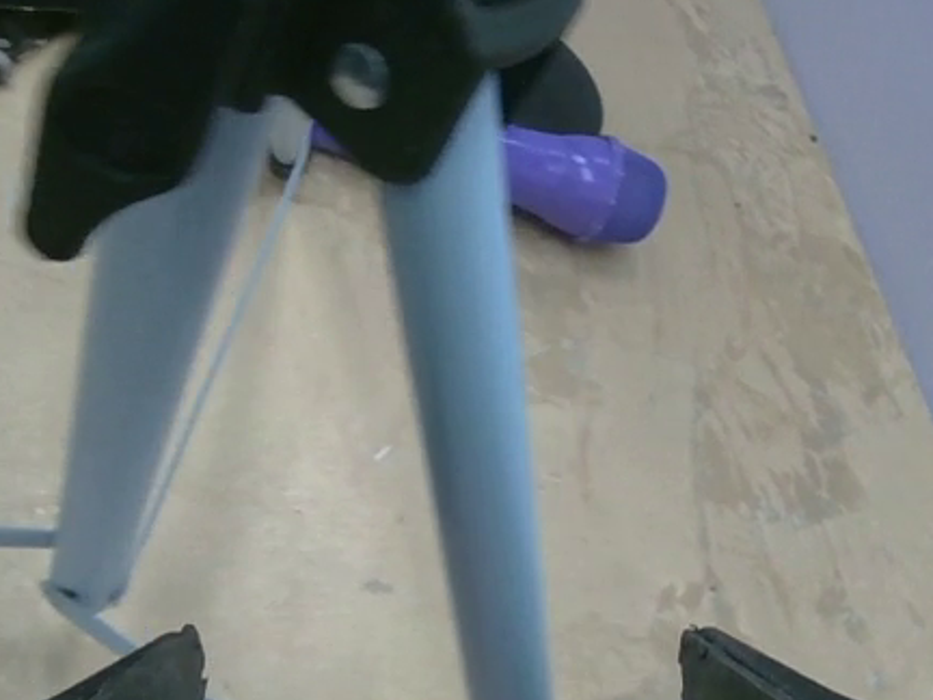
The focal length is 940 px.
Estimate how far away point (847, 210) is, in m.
0.572
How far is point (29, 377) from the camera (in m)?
0.317
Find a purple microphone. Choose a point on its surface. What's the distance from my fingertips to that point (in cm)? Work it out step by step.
Where the fingertips would meet: at (440, 655), depth ≈ 14.6 cm
Purple microphone: at (588, 184), depth ≈ 42.6 cm
Ahead = object depth − fingertip depth = 42.6 − 14.6 = 28.0 cm
Right of the fingertips ≈ 6.3 cm
Down from the fingertips ≈ -14.4 cm
Straight-line distance = √(ahead² + right² + down²) = √(28.0² + 6.3² + (-14.4)²) = 32.1 cm
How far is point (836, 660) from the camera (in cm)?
40.2
